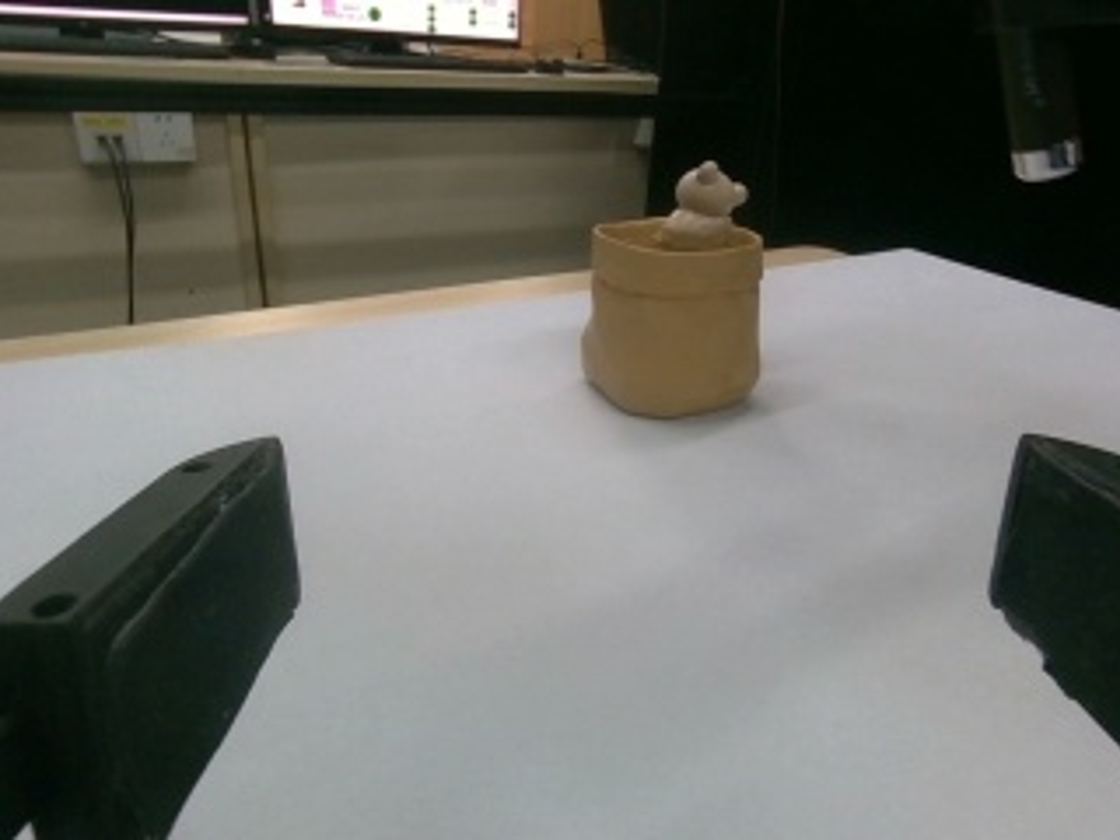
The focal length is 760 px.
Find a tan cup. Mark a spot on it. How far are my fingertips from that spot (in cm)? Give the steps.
Where the fingertips would meet: pixel (629, 471), depth ≈ 11.4 cm
Tan cup: pixel (673, 320), depth ≈ 32.2 cm
Ahead = object depth − fingertip depth = 32.2 − 11.4 = 20.8 cm
Right of the fingertips ≈ 3.6 cm
Down from the fingertips ≈ -5.0 cm
Straight-line distance = √(ahead² + right² + down²) = √(20.8² + 3.6² + (-5.0)²) = 21.7 cm
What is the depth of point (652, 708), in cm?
19.8
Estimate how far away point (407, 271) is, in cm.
162.4
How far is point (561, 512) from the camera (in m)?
0.274
